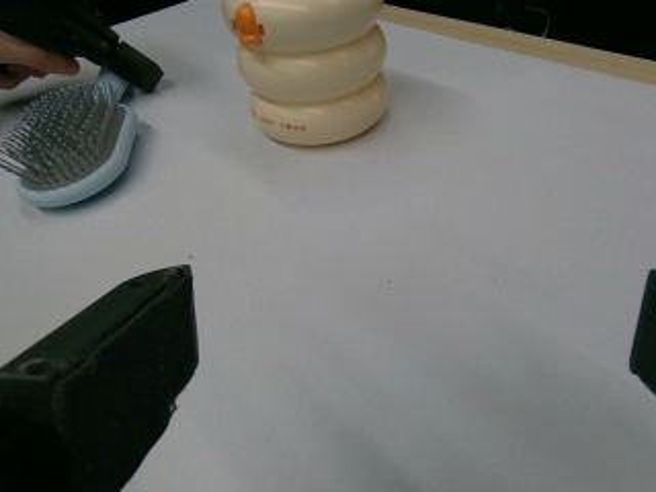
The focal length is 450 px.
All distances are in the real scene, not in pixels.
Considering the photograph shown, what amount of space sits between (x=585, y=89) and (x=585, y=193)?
0.443 feet

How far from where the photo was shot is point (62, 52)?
1.236 feet

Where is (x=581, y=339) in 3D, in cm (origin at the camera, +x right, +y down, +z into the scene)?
(10.8, 4.0, 18.1)

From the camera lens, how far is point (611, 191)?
9.53 inches

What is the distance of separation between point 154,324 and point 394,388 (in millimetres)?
128

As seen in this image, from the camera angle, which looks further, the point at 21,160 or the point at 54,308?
the point at 21,160

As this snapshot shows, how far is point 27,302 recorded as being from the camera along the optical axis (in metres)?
0.250

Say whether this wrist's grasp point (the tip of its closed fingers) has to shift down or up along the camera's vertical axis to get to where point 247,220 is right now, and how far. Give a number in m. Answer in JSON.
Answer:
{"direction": "up", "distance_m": 0.022}

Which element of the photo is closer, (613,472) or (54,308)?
(613,472)

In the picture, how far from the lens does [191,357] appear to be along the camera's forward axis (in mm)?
85

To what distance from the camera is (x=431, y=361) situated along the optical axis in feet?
0.609

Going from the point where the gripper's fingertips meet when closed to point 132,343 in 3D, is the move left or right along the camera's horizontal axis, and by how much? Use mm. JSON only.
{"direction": "left", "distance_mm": 48}

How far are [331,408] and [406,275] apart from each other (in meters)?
0.076

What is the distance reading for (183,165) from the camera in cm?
32.6

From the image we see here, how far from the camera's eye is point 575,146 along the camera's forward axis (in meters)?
0.277

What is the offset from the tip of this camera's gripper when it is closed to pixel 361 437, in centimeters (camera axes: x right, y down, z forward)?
(-0.6, 6.6, 5.7)

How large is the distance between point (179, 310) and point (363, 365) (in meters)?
0.124

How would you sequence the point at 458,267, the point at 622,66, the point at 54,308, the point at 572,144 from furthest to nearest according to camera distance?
the point at 622,66 > the point at 572,144 > the point at 54,308 > the point at 458,267

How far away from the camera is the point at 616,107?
304 mm

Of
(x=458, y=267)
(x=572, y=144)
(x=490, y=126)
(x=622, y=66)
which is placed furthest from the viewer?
(x=622, y=66)

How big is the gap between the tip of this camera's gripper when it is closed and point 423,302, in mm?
102

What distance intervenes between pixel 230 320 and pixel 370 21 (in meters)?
0.196

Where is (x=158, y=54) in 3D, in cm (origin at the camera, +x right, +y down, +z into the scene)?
(-18.0, -20.6, 49.5)

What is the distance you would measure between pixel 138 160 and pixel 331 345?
0.224 m

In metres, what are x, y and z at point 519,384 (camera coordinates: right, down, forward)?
(0.077, 0.055, 0.172)

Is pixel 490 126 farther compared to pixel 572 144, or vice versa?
pixel 490 126

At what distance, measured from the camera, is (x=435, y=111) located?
333mm
